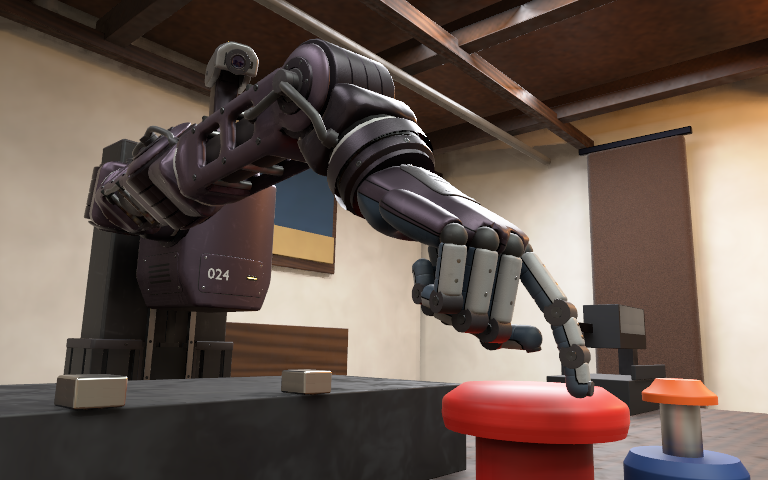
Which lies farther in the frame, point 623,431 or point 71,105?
point 71,105

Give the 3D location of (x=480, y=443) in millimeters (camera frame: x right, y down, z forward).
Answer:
(55, 116, 322)

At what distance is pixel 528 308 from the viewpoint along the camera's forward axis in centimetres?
444.8

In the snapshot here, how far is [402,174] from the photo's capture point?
0.30 m

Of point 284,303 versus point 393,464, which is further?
point 284,303

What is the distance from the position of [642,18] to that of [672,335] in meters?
1.91

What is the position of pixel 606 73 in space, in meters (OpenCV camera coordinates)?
(1.446, -1.082, 3.673)

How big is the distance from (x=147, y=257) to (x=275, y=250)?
9.634 ft

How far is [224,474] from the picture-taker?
387 millimetres

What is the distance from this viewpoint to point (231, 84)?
38.69 inches

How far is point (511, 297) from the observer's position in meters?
0.28

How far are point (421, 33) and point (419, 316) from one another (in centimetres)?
293.5

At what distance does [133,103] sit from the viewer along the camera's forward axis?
3.28 metres

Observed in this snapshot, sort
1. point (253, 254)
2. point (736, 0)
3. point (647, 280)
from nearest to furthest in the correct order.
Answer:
point (253, 254), point (736, 0), point (647, 280)

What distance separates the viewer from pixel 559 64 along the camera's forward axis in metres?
3.57

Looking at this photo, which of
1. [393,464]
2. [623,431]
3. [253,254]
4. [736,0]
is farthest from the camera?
[736,0]

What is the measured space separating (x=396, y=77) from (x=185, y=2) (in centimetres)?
112.4

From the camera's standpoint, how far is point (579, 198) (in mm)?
4312

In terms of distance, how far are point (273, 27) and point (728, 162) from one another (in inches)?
118.01

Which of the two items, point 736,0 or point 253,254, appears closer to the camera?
point 253,254

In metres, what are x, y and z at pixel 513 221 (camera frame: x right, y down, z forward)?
(1.066, -0.152, 4.654)

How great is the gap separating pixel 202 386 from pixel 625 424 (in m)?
0.36

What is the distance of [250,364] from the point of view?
1515mm
